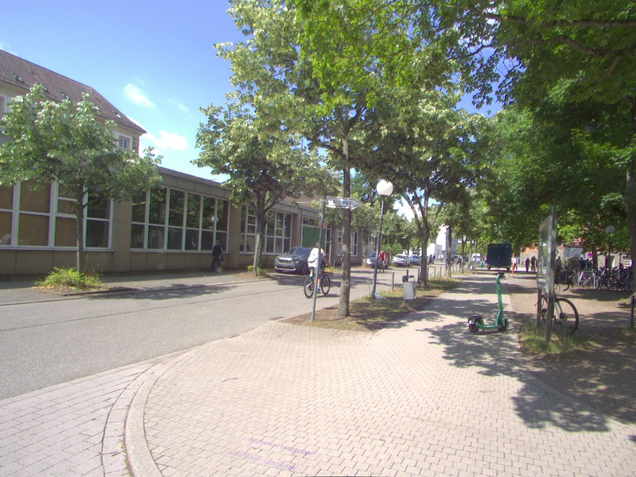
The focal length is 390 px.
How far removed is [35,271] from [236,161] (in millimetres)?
8030

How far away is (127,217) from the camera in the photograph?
17229 millimetres

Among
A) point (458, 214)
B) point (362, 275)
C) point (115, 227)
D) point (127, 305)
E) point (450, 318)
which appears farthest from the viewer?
point (362, 275)

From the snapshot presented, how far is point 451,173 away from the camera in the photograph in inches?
632

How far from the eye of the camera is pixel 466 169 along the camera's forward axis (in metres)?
15.1

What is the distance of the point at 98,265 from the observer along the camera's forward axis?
1652 cm

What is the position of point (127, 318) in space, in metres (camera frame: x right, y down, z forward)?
(-3.93, 1.60, 8.29)

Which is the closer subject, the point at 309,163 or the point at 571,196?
the point at 571,196

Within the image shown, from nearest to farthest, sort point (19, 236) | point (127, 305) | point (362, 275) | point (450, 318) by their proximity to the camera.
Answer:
point (450, 318) → point (127, 305) → point (19, 236) → point (362, 275)

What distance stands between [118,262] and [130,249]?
0.75 meters

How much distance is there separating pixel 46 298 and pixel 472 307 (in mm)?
11771

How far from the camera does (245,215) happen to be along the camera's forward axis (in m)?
25.6

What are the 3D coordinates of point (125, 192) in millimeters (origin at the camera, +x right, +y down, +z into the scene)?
(-6815, -1568, 14331)

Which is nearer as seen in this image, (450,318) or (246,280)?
(450,318)

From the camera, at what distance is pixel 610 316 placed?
10.2 meters

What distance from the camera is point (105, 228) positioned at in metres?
17.1

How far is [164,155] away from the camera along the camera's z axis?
580 inches

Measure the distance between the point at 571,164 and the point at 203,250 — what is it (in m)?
17.9

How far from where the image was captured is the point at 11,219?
45.6 feet

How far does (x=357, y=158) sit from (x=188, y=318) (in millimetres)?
5159

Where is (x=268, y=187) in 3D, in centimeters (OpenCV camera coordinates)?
(-240, -243, 1939)

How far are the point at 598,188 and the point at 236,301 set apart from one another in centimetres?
1201

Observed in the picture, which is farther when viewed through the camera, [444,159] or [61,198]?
[61,198]
